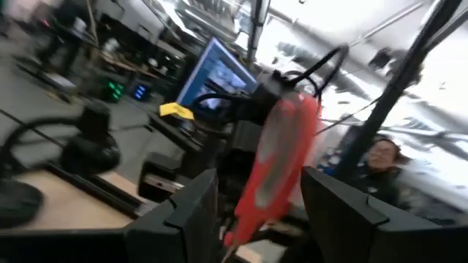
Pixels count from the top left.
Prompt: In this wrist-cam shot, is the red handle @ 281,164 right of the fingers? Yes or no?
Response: yes

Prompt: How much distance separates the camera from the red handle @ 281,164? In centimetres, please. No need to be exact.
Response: Looking through the camera, the red handle @ 281,164 is about 14 cm away.

